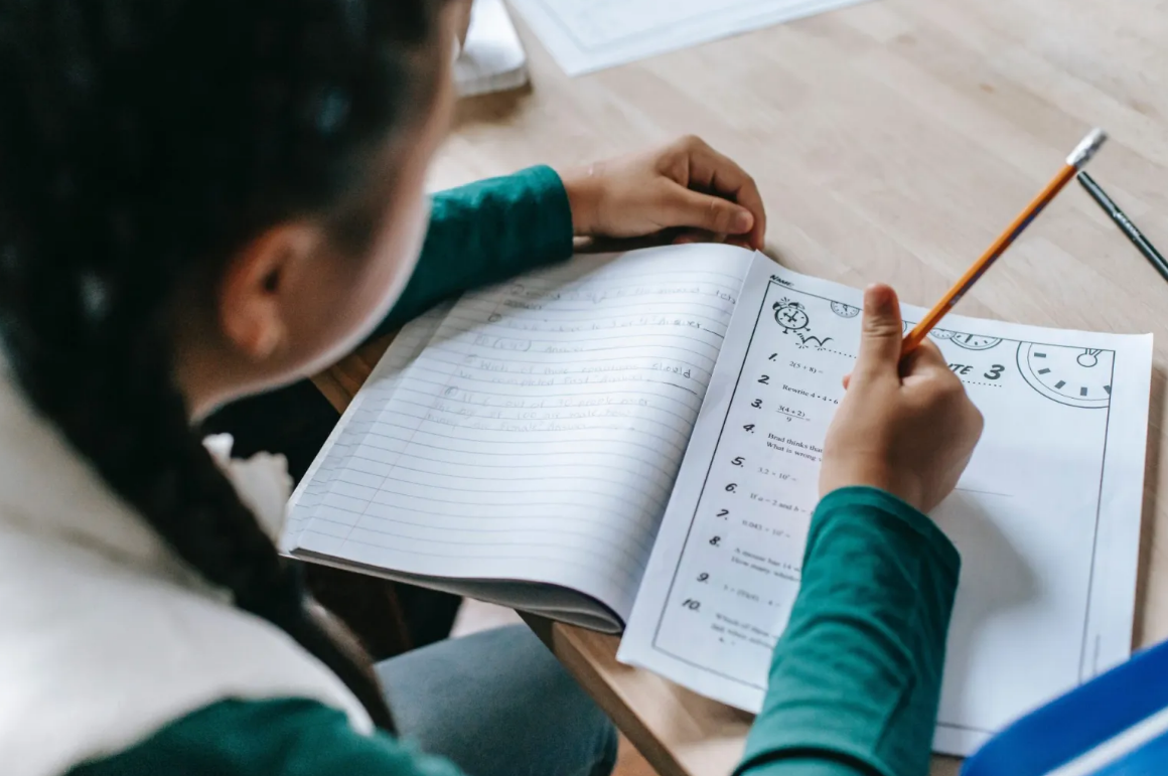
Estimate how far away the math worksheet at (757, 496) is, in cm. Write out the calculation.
Edge pixels: (676, 479), (1137, 573)
True size ≈ 23.2 cm
Apparent size = √((1137 - 676)² + (573 - 479)²) = 470 px
Focal length ≈ 910 px
Distance = focal length · true size / apparent size = 910 · 23.2 / 470 = 44.9 cm
